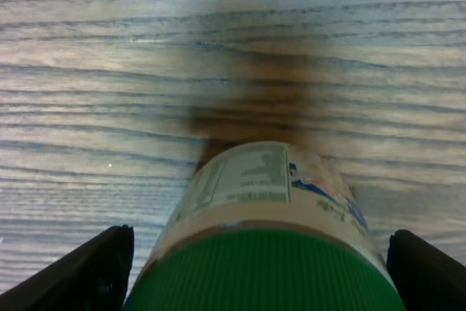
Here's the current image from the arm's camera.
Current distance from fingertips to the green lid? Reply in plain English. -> 0.031 m in a straight line.
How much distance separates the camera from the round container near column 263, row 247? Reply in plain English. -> Estimated at 0.069 m.
